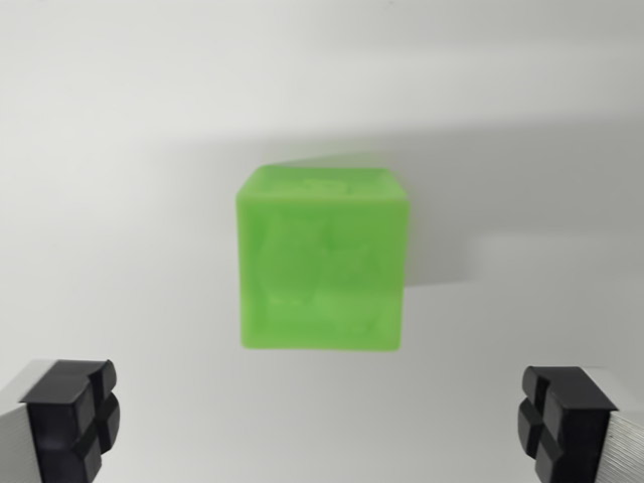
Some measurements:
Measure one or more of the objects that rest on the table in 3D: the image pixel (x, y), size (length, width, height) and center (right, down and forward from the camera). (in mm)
green cube: [322, 251]; [54, 52, 53]; [0, 2, 189] mm

